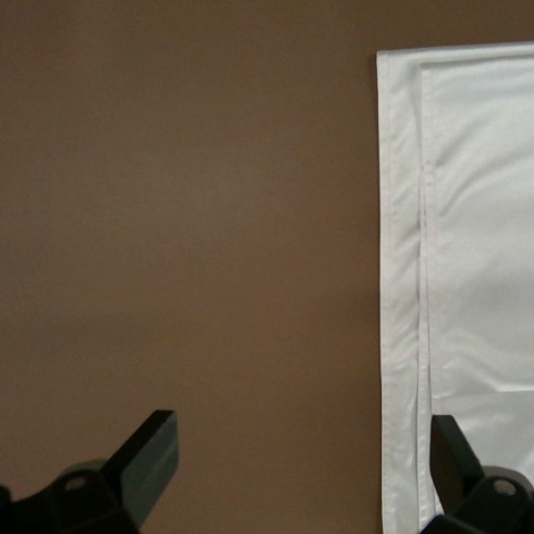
[request] Tell me the horizontal and vertical moves to align the end effector with the cloth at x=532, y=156. Reply in plain English.
[reply] 21.7 centimetres to the right and 15.6 centimetres up in the end effector's frame.
[request] Still short of the cloth after the jaws advance 59 centimetres straight ahead?
[reply] no
